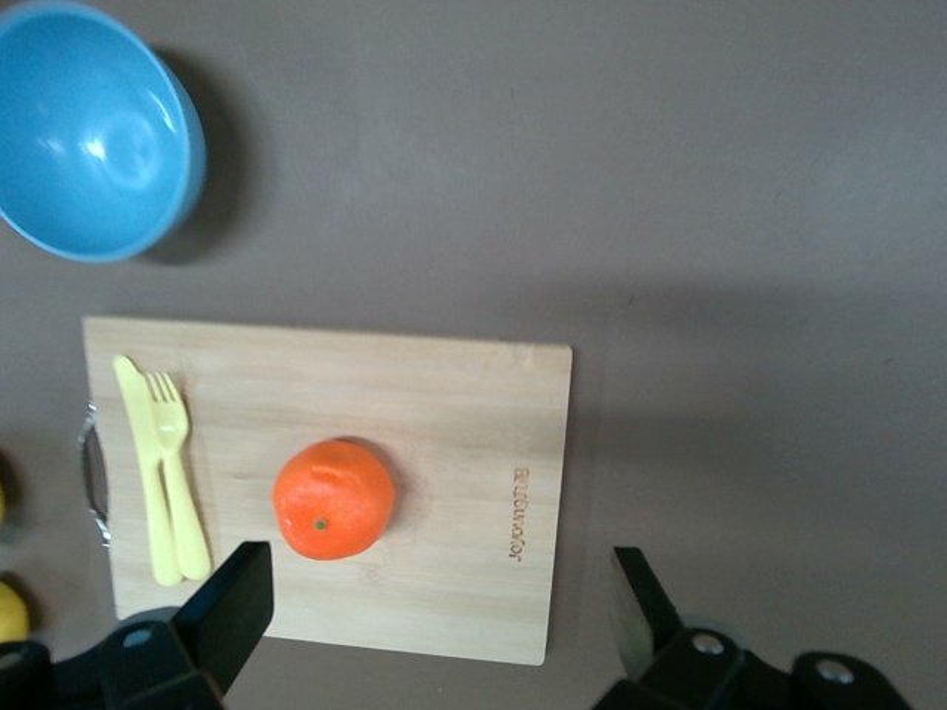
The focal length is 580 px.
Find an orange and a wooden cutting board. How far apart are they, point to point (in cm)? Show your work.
Orange: at (336, 500), depth ~ 34.0 cm
Wooden cutting board: at (444, 429), depth ~ 38.3 cm
Difference in the image plane ~ 7.2 cm
Depth difference = 38.3 - 34.0 = 4.3 cm
Straight-line distance = sqrt(difference in the image plane**2 + depth difference**2) = sqrt(7.2**2 + 4.3**2) = 8.4 cm
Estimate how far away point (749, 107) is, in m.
0.337
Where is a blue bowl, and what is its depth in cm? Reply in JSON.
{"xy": [92, 132], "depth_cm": 35.3}
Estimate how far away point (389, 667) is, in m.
0.444
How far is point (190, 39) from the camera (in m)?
0.353
